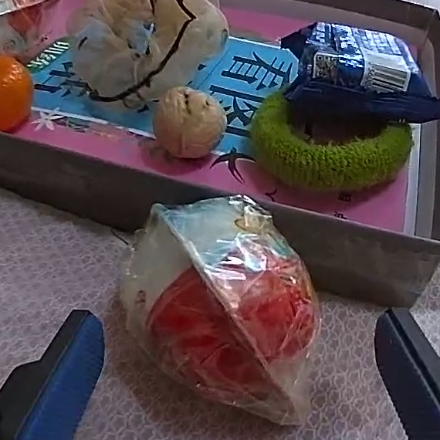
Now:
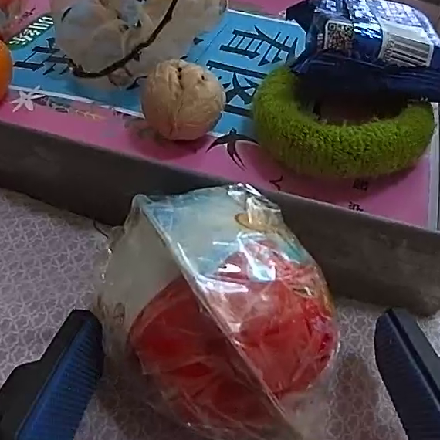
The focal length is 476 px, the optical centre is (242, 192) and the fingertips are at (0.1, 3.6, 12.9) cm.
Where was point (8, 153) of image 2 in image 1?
[32, 167]
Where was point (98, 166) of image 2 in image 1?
[115, 180]
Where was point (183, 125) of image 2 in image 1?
[190, 145]
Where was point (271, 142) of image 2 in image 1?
[266, 160]
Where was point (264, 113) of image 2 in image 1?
[260, 134]
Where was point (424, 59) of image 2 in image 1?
[401, 85]
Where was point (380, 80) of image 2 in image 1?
[363, 104]
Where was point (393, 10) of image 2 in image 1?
[376, 40]
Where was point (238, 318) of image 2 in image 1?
[237, 298]
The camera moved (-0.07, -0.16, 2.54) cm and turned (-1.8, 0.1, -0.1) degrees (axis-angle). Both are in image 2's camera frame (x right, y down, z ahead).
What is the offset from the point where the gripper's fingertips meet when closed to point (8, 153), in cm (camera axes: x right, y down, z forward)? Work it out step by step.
Same point in image 1: (32, 167)
Lens distortion: too large to triangulate
Depth ≈ 15.1 cm
Right of the camera ≈ -8.2 cm
Down from the camera ≈ -1.4 cm
From the fingertips = (right, down, depth) - fingertips = (-8.2, -1.4, 15.1) - (0.1, 3.6, 12.9) = (-8.3, -5.0, 2.2) cm
Between the fingers? no
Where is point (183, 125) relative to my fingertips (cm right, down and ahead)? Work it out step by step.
Same point in image 1: (190, 145)
Lens distortion: small
Without the rotation = (190, 145) rotated by (1.8, -0.1, 0.1) degrees = (189, 130)
Shift in x = 189 - 183 = 6 px, too small to triangulate
Depth ≈ 16.8 cm
Right of the camera = (x - centre x) × depth / focal length = (183 - 242) × 16.8 / 476 = -2.1 cm
Down from the camera = (y - centre y) × depth / focal length = (125 - 192) × 16.8 / 476 = -2.4 cm
From the fingertips = (right, down, depth) - fingertips = (-2.1, -2.4, 16.8) - (0.1, 3.6, 12.9) = (-2.2, -6.0, 3.9) cm
Between the fingers? no
